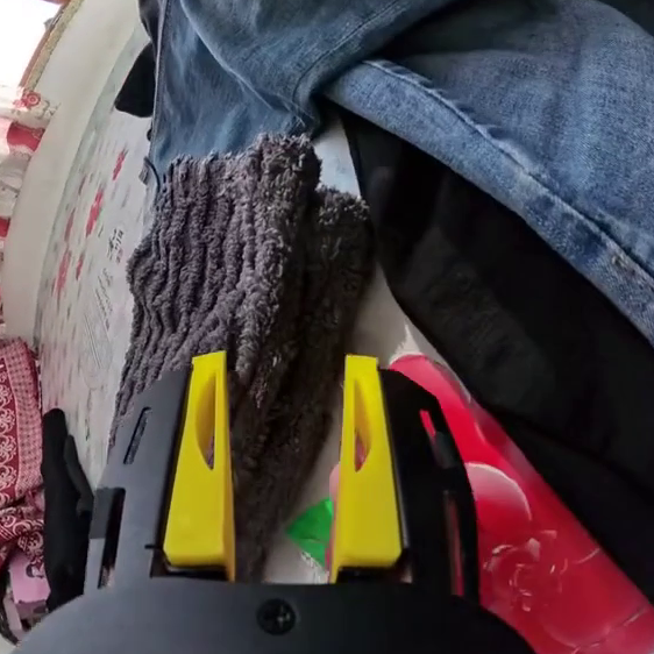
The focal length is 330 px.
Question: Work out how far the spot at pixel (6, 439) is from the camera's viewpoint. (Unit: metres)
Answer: Looks like 0.776 metres.

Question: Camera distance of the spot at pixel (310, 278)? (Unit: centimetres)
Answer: Roughly 15.5 centimetres.

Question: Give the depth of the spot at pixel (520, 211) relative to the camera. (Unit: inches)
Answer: It's roughly 4.0 inches from the lens.

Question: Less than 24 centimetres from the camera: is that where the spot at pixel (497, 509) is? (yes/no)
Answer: yes

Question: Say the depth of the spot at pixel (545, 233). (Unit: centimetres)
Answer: It's about 9.6 centimetres away.

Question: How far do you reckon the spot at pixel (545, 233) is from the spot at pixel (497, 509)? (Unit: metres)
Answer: I get 0.106 metres.

